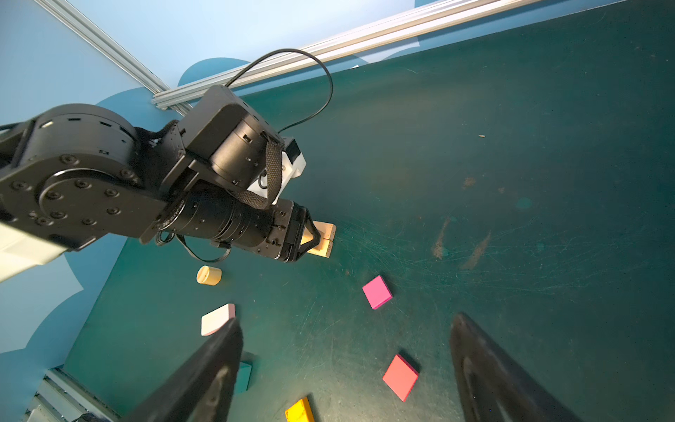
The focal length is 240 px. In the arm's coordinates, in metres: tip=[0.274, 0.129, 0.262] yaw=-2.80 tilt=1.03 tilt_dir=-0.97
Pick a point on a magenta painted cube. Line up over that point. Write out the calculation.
Magenta painted cube: at (376, 291)
Spot straight below the gripper: (417, 335)
Gap right in the image ~ -0.045 m
Gap up in the image ~ 0.050 m
Image right, in the arm's axes = (cos(yaw), sin(yaw)) = (cos(-2.80), sin(-2.80)) = (-0.942, -0.335)
Image up, in the arm's axes = (-sin(yaw), cos(yaw)) = (0.335, -0.942)
Move = gap right * image right + gap up * image up = -0.045 * (-0.942, -0.335) + 0.050 * (0.335, -0.942) = (0.059, -0.032) m
Target = tip + move = (0.274, 0.129) + (0.059, -0.032) = (0.333, 0.097) m
Length of the move = sqrt(0.059**2 + (-0.032)**2) = 0.067 m
Lined up already (within 0.02 m)? 0.067 >= 0.02, so no
